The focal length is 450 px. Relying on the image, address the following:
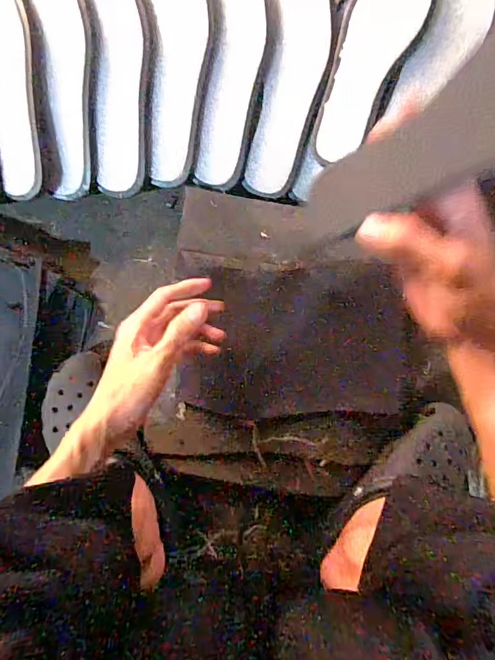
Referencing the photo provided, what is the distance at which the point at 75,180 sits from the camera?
51.6cm

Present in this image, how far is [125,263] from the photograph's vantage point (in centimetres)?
56.1

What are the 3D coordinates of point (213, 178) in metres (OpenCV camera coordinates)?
(-0.042, -0.186, 0.529)

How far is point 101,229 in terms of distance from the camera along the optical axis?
1.782 ft

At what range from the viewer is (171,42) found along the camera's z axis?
47.9cm

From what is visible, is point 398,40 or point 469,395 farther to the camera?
point 398,40

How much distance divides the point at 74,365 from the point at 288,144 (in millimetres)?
375

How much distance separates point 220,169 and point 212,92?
0.291 feet

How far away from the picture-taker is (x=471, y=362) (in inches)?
13.52

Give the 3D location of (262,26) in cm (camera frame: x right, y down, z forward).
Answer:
(1.7, -35.4, 48.2)

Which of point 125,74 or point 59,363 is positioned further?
point 59,363

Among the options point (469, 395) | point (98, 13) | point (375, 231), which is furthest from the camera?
point (98, 13)

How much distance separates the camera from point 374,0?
0.47 meters

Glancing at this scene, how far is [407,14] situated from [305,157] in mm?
190

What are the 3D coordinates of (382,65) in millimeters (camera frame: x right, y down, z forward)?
(155, -306, 482)

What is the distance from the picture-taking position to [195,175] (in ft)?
1.73

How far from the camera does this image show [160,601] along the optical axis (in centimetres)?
49.1

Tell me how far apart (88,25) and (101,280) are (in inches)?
11.55

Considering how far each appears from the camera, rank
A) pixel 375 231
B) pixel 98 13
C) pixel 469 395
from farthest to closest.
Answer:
pixel 98 13 → pixel 469 395 → pixel 375 231

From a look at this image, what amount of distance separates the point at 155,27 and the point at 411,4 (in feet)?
0.96

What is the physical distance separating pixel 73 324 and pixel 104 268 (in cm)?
7.8

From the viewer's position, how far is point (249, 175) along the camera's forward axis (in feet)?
1.74

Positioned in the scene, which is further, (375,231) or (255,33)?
(255,33)
